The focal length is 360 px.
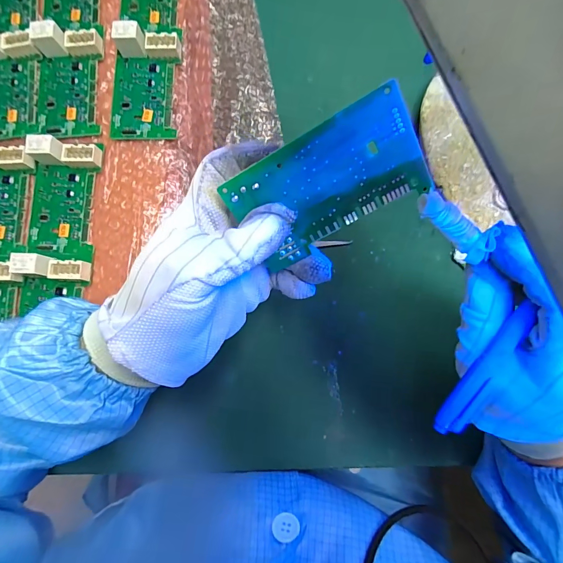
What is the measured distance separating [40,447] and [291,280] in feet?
0.583

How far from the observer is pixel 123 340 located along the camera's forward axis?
7.20 inches

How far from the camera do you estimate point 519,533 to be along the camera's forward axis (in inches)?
9.92

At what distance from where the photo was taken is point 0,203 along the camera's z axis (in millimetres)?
312

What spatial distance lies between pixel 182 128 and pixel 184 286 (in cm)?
20.5

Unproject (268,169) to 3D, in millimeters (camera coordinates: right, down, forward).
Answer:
(-7, -57, 183)

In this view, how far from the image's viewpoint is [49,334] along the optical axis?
204 mm

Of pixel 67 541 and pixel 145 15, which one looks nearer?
pixel 67 541

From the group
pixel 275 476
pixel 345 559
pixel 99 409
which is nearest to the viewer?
pixel 99 409

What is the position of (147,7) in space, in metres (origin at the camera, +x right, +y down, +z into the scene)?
(-0.125, -0.256, 0.333)

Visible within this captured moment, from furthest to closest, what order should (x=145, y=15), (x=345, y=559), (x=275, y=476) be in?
(x=145, y=15) > (x=275, y=476) > (x=345, y=559)

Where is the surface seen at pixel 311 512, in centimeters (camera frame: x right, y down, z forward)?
(2.2, 17.3, 26.7)

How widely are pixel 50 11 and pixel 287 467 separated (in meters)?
0.465

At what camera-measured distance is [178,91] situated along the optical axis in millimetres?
324

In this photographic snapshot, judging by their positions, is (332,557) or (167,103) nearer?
(332,557)

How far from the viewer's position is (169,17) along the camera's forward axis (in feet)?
1.083

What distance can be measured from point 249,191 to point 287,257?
0.044 m

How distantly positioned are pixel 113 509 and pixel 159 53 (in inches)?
14.70

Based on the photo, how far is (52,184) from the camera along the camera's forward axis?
0.312 metres

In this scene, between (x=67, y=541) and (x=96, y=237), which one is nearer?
(x=67, y=541)

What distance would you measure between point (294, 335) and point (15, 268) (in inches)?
9.11

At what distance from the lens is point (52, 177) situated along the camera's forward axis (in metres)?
0.313

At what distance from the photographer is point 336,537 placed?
0.842 ft
